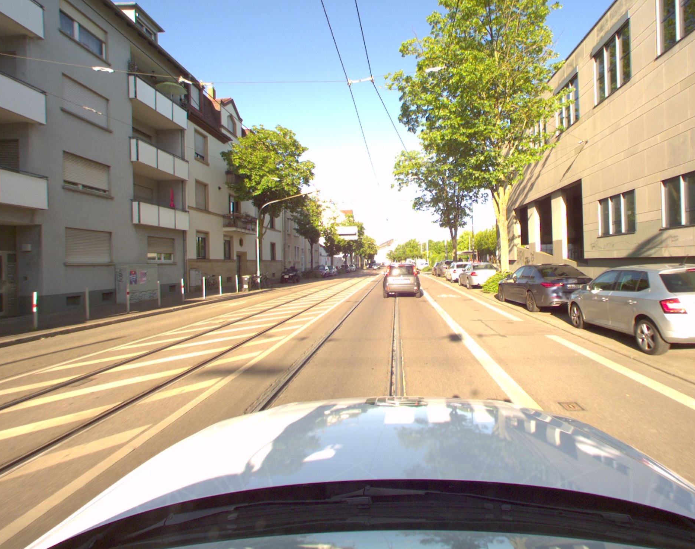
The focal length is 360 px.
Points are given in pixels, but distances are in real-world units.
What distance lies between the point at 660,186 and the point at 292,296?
15633 millimetres

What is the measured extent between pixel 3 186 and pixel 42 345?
20.2 feet

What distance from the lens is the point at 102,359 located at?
6892mm

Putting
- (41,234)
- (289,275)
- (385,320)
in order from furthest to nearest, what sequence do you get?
(289,275) → (41,234) → (385,320)

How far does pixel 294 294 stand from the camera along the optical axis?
1934cm

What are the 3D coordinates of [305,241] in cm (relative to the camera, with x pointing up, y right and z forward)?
(445, -532, 4945)

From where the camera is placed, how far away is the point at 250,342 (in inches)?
300

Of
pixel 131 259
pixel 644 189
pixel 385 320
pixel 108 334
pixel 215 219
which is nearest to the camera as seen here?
pixel 385 320

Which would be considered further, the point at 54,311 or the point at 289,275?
the point at 289,275

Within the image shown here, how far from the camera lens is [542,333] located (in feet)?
24.3

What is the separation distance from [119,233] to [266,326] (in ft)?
37.5

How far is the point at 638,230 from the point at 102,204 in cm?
2142

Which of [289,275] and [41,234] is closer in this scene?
[41,234]

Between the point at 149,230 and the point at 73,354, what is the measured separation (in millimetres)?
12939

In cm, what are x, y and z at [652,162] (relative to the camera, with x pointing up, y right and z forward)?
(391, 1085, 1144)

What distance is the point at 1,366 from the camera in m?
6.98

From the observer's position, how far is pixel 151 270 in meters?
18.3

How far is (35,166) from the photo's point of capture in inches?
530

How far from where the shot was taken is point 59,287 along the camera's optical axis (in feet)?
47.0

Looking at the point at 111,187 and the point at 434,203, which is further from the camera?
the point at 434,203

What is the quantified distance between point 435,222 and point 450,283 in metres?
7.48

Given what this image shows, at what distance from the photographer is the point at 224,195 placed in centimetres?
2677

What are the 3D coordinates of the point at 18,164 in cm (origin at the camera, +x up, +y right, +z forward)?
(371, -1096, 1349)
